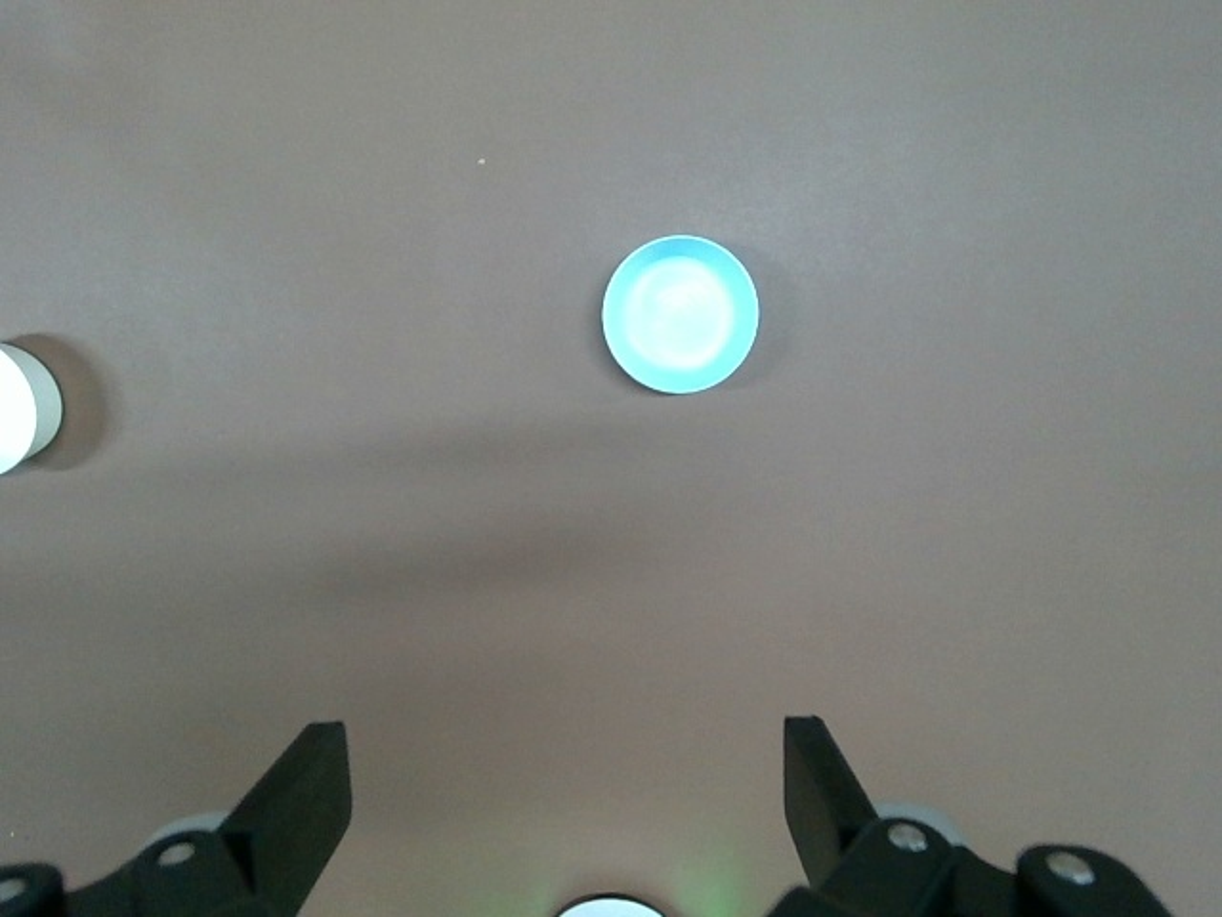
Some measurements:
Prompt: What would you say the width of the light blue bowl is (inches)? A rough figure will do. Spell it out.
Response: five inches

Prompt: Please report the distance between the lens and the light blue bowl. (in inches) A rough figure will do. Spell it out.
Response: twenty-four inches

